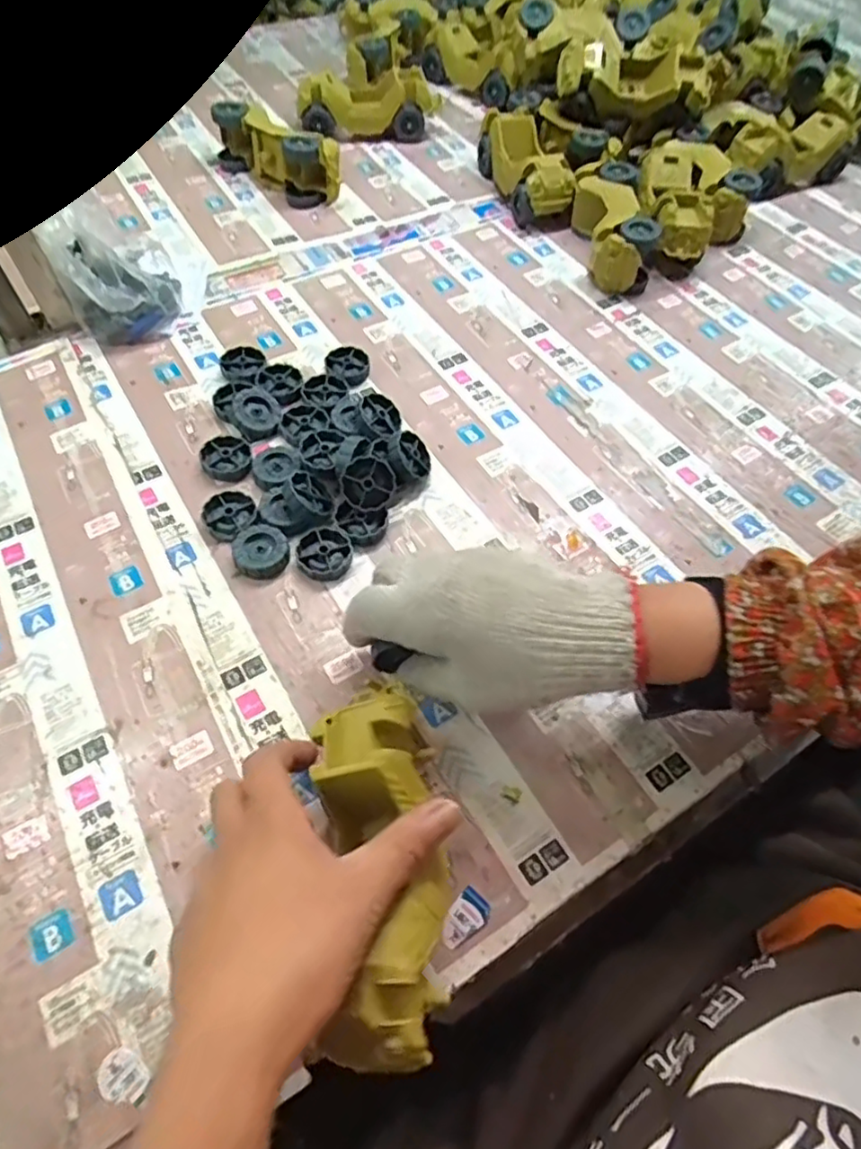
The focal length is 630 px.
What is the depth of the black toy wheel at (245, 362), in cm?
55.2
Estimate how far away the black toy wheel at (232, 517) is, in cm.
46.2
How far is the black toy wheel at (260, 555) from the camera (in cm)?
44.4
